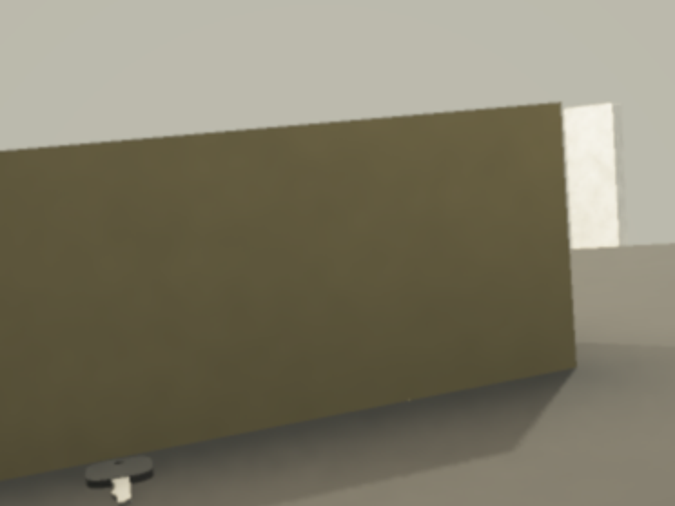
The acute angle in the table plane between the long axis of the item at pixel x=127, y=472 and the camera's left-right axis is 77 degrees.
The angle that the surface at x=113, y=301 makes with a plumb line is 0 degrees.
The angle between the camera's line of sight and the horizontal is 5 degrees.
